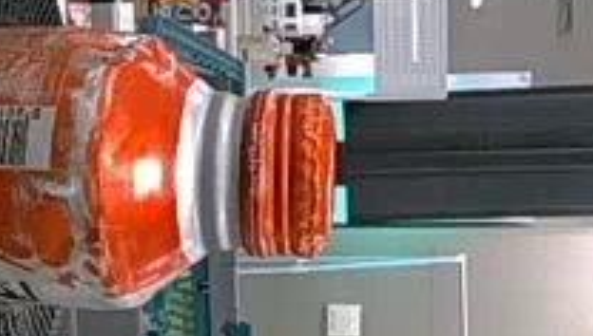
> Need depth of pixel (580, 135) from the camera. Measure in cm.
153.8 cm
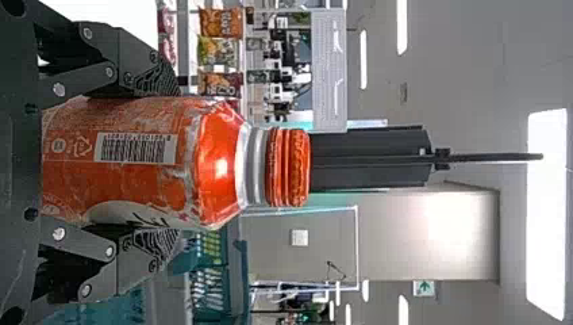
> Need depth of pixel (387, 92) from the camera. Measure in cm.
473.1 cm
